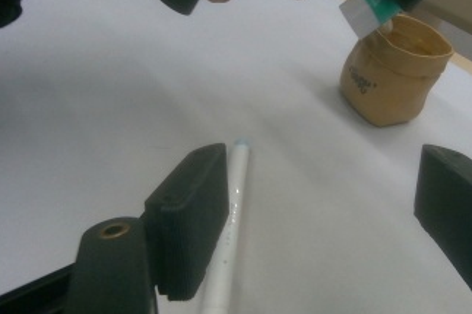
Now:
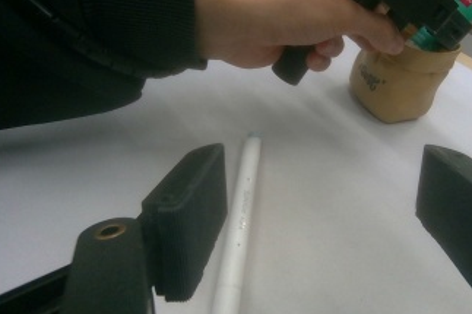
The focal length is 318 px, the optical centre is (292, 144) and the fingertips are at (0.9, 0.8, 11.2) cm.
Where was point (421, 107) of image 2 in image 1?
[412, 110]
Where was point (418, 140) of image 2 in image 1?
[411, 143]
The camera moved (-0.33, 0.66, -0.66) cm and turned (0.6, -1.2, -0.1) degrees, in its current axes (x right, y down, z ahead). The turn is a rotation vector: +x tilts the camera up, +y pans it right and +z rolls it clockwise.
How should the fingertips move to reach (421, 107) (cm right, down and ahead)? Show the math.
Match in image 1: (412, 110)
Lens distortion: small
Without the rotation = (412, 110) rotated by (-0.6, 1.2, 0.1) degrees = (420, 113)
Disparity in y = 113 − 107 = 6 px, too small to triangulate
Depth ≈ 29.0 cm
Right of the camera = (x − centre x) × depth ÷ focal length = (421 − 292) × 29.0 ÷ 318 = 11.8 cm
Down from the camera = (y − centre y) × depth ÷ focal length = (107 − 144) × 29.0 ÷ 318 = -3.4 cm
Offset = (right, down, depth) − fingertips = (11.8, -3.4, 29.0) − (0.9, 0.8, 11.2) = (10.9, -4.2, 17.8) cm
Between the fingers? no
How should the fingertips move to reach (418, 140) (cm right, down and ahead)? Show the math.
Match in image 1: (411, 143)
Lens distortion: small
Without the rotation = (411, 143) rotated by (-0.6, 1.2, 0.1) degrees = (419, 147)
Disparity in y = 147 − 140 = 7 px, too small to triangulate
Depth ≈ 29.1 cm
Right of the camera = (x − centre x) × depth ÷ focal length = (418 − 292) × 29.1 ÷ 318 = 11.5 cm
Down from the camera = (y − centre y) × depth ÷ focal length = (140 − 144) × 29.1 ÷ 318 = -0.4 cm
Offset = (right, down, depth) − fingertips = (11.5, -0.4, 29.1) − (0.9, 0.8, 11.2) = (10.6, -1.2, 17.9) cm
Between the fingers? no
